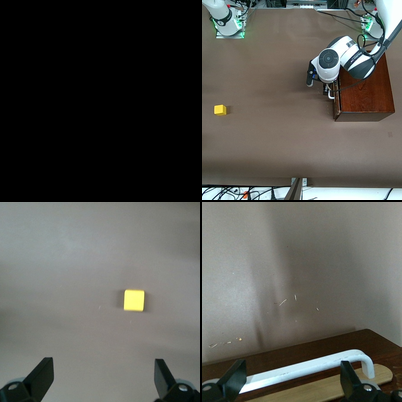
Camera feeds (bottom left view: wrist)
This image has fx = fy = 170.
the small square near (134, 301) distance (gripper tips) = 29 centimetres.
